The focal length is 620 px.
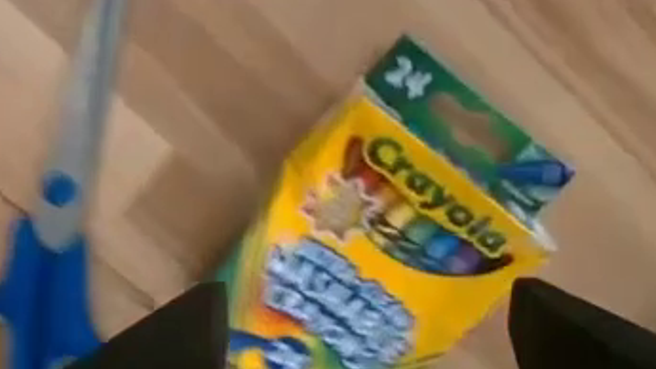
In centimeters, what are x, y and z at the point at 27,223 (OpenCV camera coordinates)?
(-10.6, 1.4, 21.4)

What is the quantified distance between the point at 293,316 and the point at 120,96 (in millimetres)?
92

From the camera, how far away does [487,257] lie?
0.623ft

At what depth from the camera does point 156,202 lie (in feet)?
0.69

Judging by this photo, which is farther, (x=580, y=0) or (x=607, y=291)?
(x=607, y=291)

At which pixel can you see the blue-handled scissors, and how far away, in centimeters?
[48, 244], 21.4 centimeters

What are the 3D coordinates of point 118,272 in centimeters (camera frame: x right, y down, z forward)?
(-7.5, 3.2, 21.7)

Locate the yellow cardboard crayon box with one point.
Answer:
(390, 242)

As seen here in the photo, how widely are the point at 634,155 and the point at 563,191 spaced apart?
23 mm

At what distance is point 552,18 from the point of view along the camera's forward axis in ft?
0.60

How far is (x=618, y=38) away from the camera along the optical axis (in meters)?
0.18

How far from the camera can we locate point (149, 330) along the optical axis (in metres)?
0.08

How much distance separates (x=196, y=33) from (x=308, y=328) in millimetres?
102

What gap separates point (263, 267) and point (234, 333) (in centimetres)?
2.8

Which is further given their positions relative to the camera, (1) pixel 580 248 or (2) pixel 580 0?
(1) pixel 580 248

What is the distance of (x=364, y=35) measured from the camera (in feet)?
0.61

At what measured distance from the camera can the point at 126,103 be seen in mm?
199

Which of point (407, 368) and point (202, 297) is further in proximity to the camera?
point (407, 368)

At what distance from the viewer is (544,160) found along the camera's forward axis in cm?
19.3
